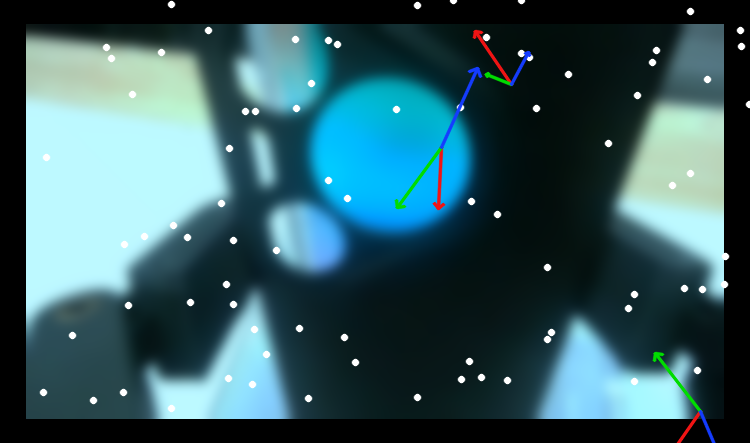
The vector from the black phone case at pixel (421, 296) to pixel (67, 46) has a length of 49 cm.
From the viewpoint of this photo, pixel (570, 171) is 7 cm away.
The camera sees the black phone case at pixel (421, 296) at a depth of 8 cm.
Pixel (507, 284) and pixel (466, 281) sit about 1 cm from each other.
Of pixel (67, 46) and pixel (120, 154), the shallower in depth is pixel (120, 154).
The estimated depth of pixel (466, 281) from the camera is 8 cm.
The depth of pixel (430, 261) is 8 cm.
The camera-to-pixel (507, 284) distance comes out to 8 cm.
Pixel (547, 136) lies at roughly 7 cm from the camera.
